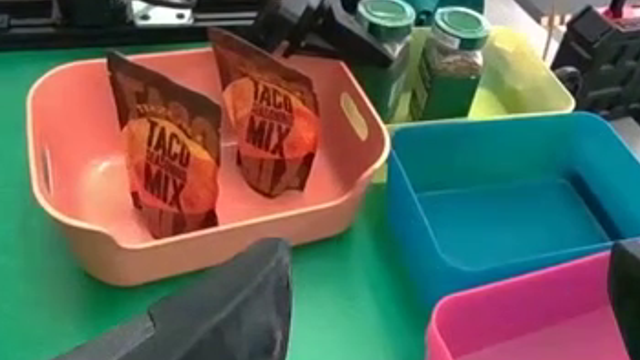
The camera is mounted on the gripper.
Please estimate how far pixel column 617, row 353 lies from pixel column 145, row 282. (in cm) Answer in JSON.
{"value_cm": 31.8}
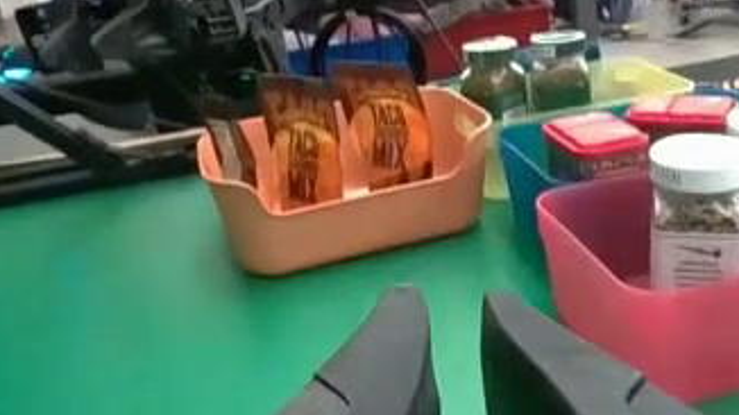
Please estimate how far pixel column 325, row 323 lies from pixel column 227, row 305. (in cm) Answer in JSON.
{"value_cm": 7.9}
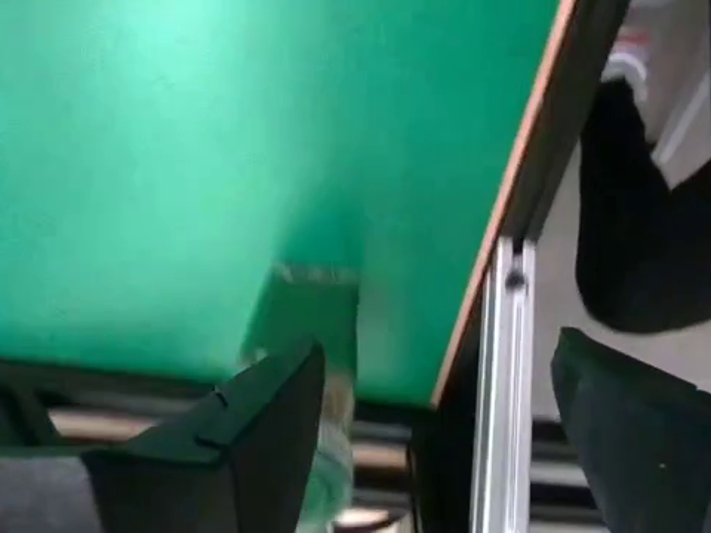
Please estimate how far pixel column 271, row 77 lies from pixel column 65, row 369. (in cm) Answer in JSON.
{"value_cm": 18.5}
